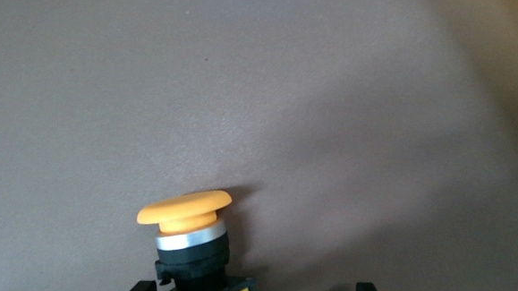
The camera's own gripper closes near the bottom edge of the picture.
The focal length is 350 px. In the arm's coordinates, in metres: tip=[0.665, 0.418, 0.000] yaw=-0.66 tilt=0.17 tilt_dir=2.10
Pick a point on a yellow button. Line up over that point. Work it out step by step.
Yellow button: at (182, 214)
Going straight down, the gripper lands at: (260, 290)
Offset right in the image: about -0.025 m
Offset up in the image: about 0.042 m
Image right, in the arm's axes = (cos(yaw), sin(yaw)) = (cos(-0.66), sin(-0.66)) = (0.790, -0.613)
Image up, in the arm's axes = (-sin(yaw), cos(yaw)) = (0.613, 0.790)
Move = offset right * image right + offset up * image up = -0.025 * (0.790, -0.613) + 0.042 * (0.613, 0.790) = (0.006, 0.049) m
New position = tip + move = (0.665, 0.418) + (0.006, 0.049) = (0.671, 0.467) m
Distance to move = sqrt(0.006^2 + 0.049^2) = 0.049 m
Already lined up (within 0.02 m)? 0.049 >= 0.02, so no
